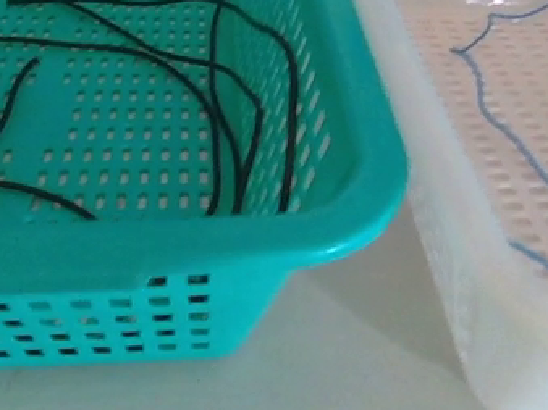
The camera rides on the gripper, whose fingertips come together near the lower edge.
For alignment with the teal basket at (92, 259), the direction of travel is left.
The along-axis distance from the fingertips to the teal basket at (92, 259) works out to 4.0cm.
